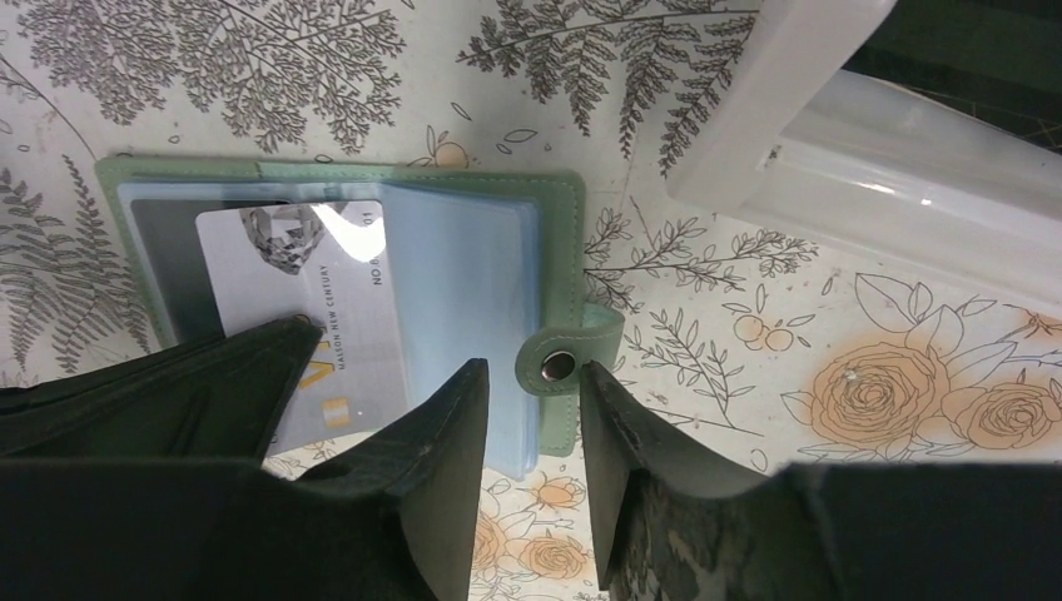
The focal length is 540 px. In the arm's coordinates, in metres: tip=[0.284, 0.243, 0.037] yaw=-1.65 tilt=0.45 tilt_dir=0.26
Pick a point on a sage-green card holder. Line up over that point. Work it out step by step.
Sage-green card holder: pixel (576, 338)
Where the gripper would land: (533, 373)
Offset right in the picture ~ 0.011 m
Offset up in the picture ~ 0.009 m
Picture right, in the arm's axes = (cos(yaw), sin(yaw)) = (cos(-1.65), sin(-1.65)) = (-0.079, -0.997)
Picture up, in the arm's axes = (-sin(yaw), cos(yaw)) = (0.997, -0.079)
Move = offset right * picture right + offset up * picture up = 0.011 * (-0.079, -0.997) + 0.009 * (0.997, -0.079) = (0.008, -0.012) m
New position = tip + move = (0.284, 0.243) + (0.008, -0.012) = (0.292, 0.231) m
Distance to move = sqrt(0.008**2 + (-0.012)**2) = 0.014 m
Already lined up (within 0.02 m)? 0.014 < 0.02, so yes
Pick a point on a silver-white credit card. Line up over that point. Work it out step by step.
Silver-white credit card: pixel (297, 256)
Where the gripper would land: (533, 373)
Offset right in the picture ~ -0.078 m
Offset up in the picture ~ 0.022 m
Picture right, in the arm's axes = (cos(yaw), sin(yaw)) = (cos(-1.65), sin(-1.65)) = (-0.079, -0.997)
Picture up, in the arm's axes = (-sin(yaw), cos(yaw)) = (0.997, -0.079)
Move = offset right * picture right + offset up * picture up = -0.078 * (-0.079, -0.997) + 0.022 * (0.997, -0.079) = (0.028, 0.076) m
New position = tip + move = (0.284, 0.243) + (0.028, 0.076) = (0.312, 0.319) m
Distance to move = sqrt(0.028**2 + 0.076**2) = 0.081 m
Already lined up (within 0.02 m)? 0.081 >= 0.02, so no
